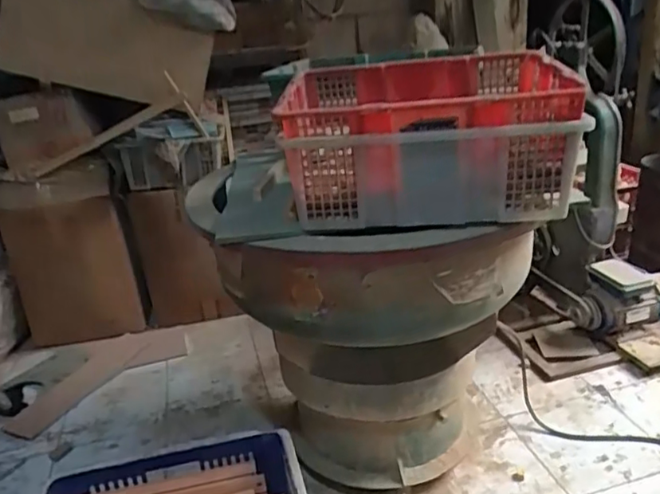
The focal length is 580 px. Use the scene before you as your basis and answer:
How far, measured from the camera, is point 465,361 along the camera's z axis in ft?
4.224

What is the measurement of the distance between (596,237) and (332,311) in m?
1.136

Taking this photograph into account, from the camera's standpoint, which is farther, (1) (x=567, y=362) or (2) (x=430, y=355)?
(1) (x=567, y=362)

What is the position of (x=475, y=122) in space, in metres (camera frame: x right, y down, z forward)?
(0.216, -0.185, 0.856)

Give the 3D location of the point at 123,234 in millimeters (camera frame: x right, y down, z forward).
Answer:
(-756, -45, 2107)

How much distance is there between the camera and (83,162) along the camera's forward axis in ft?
6.741

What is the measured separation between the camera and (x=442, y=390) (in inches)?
49.39

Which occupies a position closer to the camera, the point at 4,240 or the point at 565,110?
the point at 565,110

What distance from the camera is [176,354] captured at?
2.069 metres

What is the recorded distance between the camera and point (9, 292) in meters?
2.171

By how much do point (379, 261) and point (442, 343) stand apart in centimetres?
31.2

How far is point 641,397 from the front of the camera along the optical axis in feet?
5.259

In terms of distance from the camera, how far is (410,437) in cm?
132.1

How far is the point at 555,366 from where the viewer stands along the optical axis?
1.765 meters

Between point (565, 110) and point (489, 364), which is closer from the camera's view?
point (565, 110)

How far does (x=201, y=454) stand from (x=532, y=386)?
1.053 m

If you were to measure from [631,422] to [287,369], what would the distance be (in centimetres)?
95.4

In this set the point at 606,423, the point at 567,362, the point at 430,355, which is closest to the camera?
the point at 430,355

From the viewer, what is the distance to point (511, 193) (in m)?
0.911

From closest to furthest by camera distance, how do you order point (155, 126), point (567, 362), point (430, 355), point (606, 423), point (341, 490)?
point (430, 355) → point (341, 490) → point (606, 423) → point (567, 362) → point (155, 126)

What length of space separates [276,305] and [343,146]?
0.359 metres

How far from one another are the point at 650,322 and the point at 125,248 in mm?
1816

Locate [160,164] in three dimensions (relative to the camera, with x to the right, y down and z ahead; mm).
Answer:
(-579, -282, 1970)
